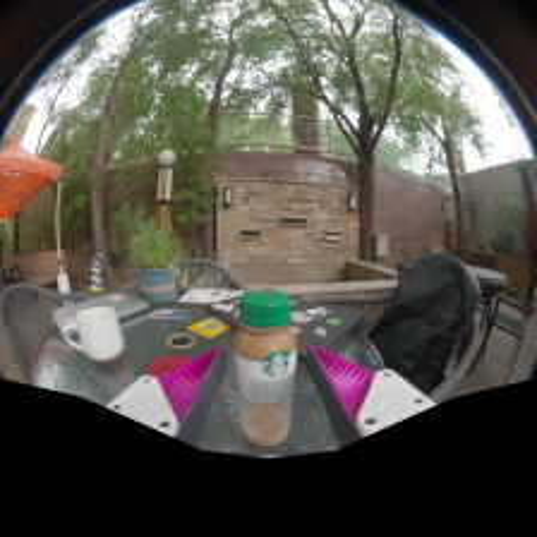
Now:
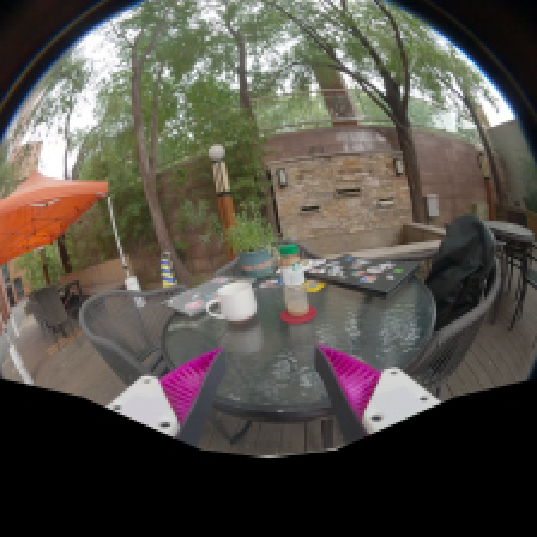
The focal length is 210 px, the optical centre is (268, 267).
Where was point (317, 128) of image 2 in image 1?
[277, 152]
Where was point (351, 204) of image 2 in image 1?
[294, 235]
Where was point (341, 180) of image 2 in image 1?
[288, 209]
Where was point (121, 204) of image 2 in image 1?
[70, 194]
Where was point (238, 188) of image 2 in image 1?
[179, 199]
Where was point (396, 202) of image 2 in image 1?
[343, 238]
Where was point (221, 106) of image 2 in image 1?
[191, 114]
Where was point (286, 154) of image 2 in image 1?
[238, 173]
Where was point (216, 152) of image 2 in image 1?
[167, 157]
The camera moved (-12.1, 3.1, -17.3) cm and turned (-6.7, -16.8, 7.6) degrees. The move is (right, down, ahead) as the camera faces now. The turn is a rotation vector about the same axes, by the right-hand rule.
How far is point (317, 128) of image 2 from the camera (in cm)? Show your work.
In image 1: (277, 152)
Lens distortion: too large to triangulate
Depth ≈ 314.3 cm
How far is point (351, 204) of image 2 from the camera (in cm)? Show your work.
In image 1: (294, 235)
Lens distortion: too large to triangulate
Depth ≈ 336.2 cm
